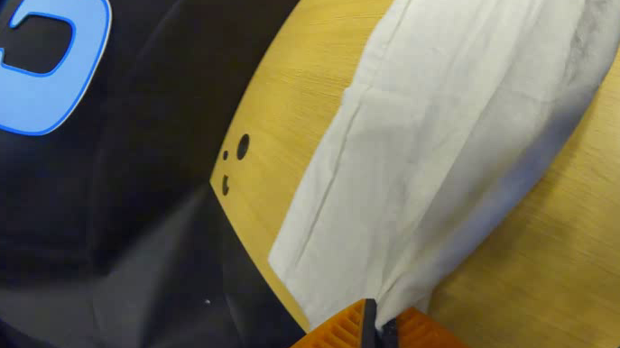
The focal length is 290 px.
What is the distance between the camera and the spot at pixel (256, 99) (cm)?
58.9
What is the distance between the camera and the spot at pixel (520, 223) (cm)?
15.4
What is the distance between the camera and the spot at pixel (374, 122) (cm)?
28.8
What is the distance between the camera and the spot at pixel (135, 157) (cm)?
54.1
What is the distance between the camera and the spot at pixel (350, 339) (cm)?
9.3
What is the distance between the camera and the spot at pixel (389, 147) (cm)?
26.2
